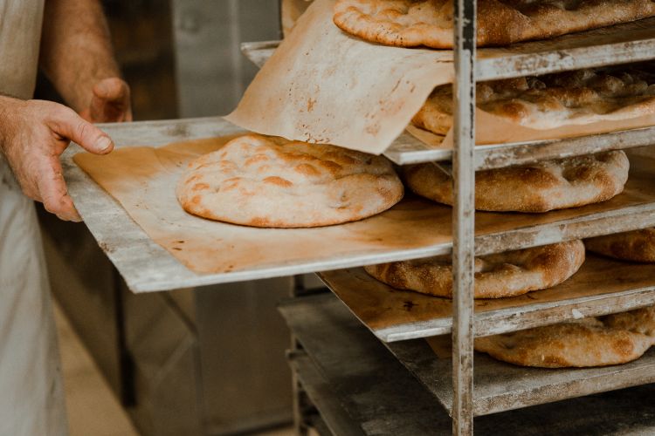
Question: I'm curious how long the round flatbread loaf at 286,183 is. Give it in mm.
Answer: Estimated 245mm.

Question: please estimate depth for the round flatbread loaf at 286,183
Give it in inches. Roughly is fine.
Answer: Its depth is about 52in.

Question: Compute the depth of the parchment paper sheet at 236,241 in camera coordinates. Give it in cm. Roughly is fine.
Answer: Close to 123cm.

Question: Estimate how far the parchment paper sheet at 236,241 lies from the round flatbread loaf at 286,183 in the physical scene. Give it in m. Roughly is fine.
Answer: It's about 0.12m.

